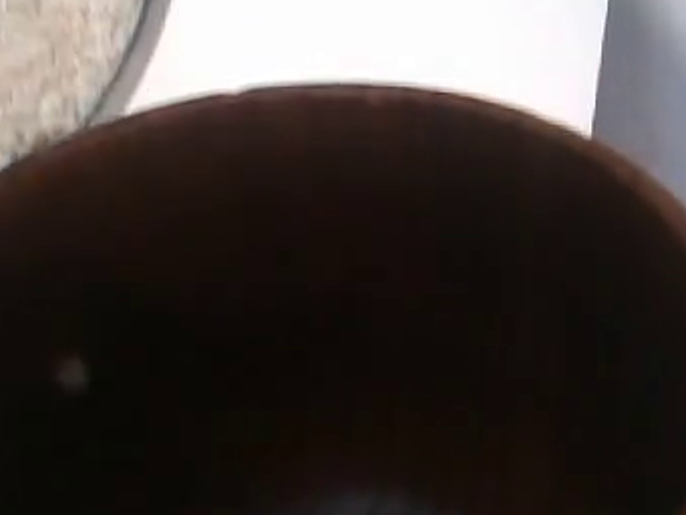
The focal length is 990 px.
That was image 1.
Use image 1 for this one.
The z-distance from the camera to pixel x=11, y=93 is 24 centimeters.
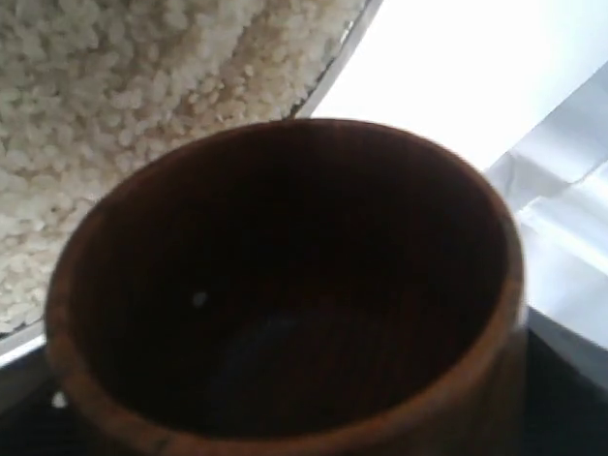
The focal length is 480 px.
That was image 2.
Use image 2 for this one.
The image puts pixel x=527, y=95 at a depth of 43 centimeters.
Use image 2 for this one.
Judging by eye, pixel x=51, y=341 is 7 centimeters from the camera.
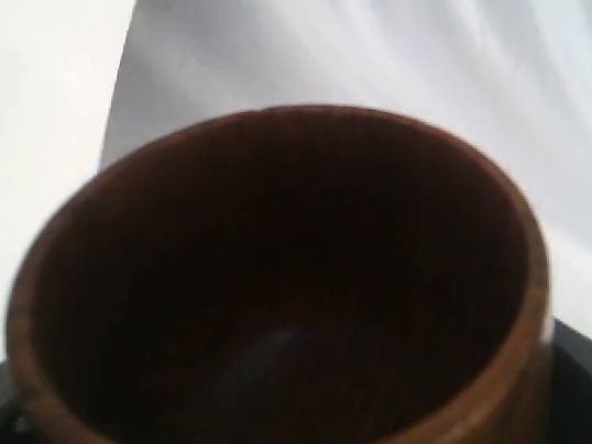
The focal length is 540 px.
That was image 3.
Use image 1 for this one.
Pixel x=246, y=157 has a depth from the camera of 11 centimeters.
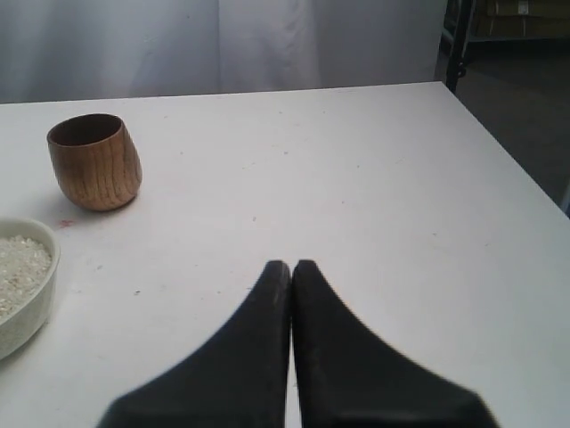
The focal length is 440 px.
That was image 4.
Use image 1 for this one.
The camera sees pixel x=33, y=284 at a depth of 11 centimeters.
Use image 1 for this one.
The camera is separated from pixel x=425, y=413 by 13 centimeters.
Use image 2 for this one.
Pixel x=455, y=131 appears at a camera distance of 37 centimeters.
